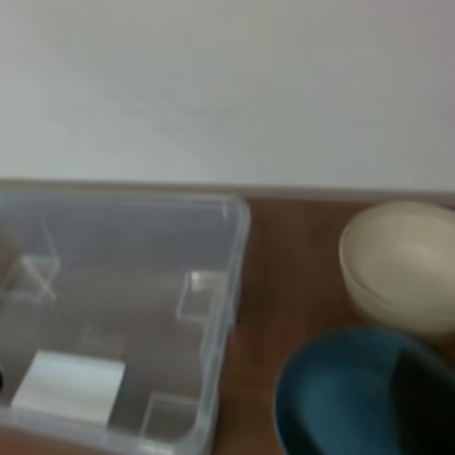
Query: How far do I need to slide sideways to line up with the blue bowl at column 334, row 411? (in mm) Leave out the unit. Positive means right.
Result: 145
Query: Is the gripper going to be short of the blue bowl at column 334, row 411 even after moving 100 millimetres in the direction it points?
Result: yes
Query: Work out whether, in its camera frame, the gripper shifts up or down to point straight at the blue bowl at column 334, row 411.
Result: down
